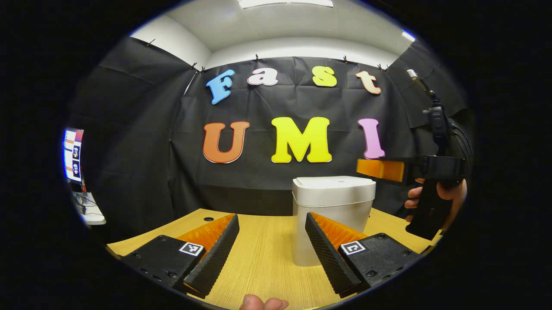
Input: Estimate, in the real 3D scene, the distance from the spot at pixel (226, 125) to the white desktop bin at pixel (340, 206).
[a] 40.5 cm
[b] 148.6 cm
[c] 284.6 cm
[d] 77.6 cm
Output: d
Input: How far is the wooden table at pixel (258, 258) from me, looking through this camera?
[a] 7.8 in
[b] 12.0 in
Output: b
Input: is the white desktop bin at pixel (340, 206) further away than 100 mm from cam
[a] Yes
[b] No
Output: a
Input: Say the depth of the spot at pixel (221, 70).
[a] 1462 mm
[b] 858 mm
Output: b
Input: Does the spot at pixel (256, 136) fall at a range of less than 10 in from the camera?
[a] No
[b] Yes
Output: a
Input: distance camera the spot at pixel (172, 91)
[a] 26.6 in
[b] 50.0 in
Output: a
